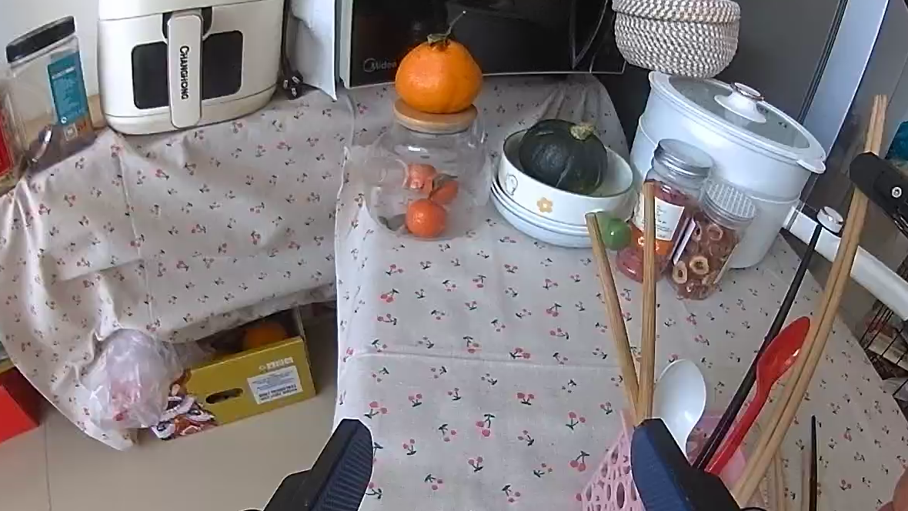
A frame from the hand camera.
toward the red spoon at (777, 358), the camera-relative depth direction for the squash at (559, 153): closer
For it to be horizontally centred in the picture, the red spoon at (777, 358) would have to travel to the left.
The squash at (559, 153), as compared with the red spoon at (777, 358), is found further to the left in the image.
